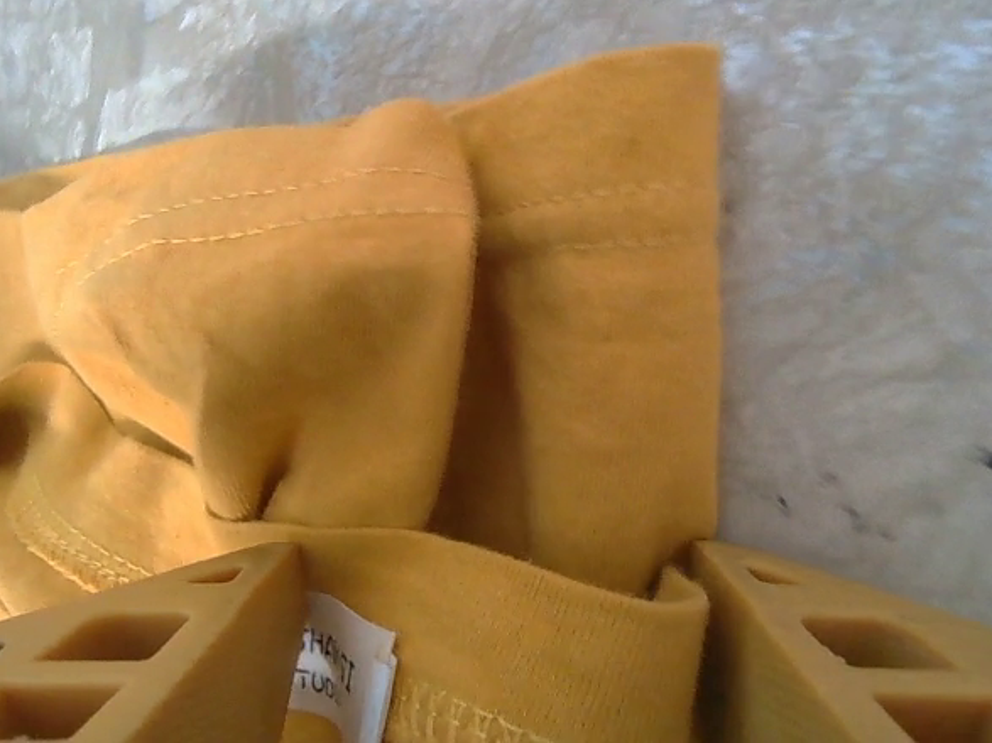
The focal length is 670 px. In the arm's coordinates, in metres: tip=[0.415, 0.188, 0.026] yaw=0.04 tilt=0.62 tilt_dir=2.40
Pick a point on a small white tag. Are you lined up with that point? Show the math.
Small white tag: pixel (345, 671)
Where the gripper would land if lowered vertically: (494, 573)
Offset right in the picture ≈ -0.013 m
Offset up in the picture ≈ -0.010 m
Picture right, in the arm's axes = (cos(yaw), sin(yaw)) = (cos(0.04), sin(0.04)) = (0.999, 0.040)
Picture up, in the arm's axes = (-sin(yaw), cos(yaw)) = (-0.040, 0.999)
Move = offset right × picture right + offset up × picture up = -0.013 × (0.999, 0.040) + (-0.010) × (-0.040, 0.999) = (-0.013, -0.011) m
Goal = tip + move = (0.415, 0.188) + (-0.013, -0.011) = (0.402, 0.177) m
Distance to move = √((-0.013)² + (-0.011)²) = 0.017 m
Lined up (within 0.02 m)? 0.017 < 0.02, so yes
